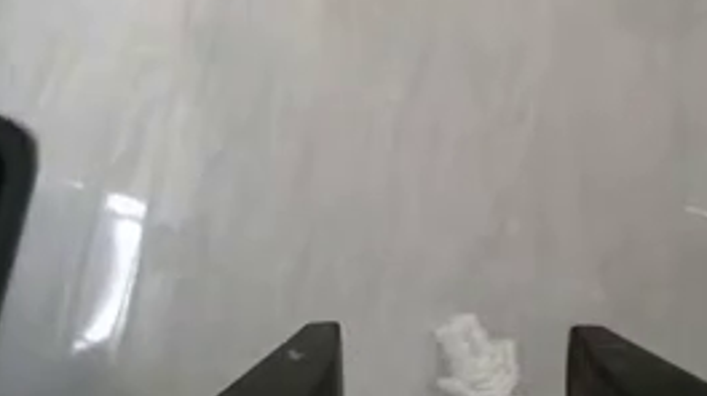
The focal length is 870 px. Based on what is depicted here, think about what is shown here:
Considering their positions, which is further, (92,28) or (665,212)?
(665,212)

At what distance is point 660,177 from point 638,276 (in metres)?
0.032

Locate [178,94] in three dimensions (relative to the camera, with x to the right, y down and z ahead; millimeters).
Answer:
(-41, -24, 204)

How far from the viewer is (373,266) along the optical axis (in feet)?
0.716

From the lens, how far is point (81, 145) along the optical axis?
0.636ft

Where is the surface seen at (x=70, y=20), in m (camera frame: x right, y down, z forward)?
(-0.063, -0.040, 0.197)

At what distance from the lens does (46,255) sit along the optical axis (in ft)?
0.614

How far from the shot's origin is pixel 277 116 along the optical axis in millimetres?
214

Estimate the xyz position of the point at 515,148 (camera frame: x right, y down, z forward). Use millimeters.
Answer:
(45, -14, 241)

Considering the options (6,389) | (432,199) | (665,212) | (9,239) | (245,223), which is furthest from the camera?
(665,212)

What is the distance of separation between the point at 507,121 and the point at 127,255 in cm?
11.0

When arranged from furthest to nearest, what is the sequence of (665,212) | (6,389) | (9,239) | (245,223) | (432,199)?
(665,212)
(432,199)
(245,223)
(6,389)
(9,239)

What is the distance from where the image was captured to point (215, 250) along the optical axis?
0.202 meters

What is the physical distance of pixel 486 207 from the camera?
235 mm

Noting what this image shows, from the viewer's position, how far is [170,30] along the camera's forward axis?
0.206m

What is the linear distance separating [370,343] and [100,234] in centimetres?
7.0

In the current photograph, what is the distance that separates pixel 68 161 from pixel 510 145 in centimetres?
11.7

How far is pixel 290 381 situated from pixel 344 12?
15.4 cm

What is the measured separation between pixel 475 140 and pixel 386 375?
0.068 metres

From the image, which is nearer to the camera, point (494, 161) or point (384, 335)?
point (384, 335)

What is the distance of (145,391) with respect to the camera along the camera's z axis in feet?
0.626

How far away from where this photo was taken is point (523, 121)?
0.244m

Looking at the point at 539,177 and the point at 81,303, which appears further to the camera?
the point at 539,177
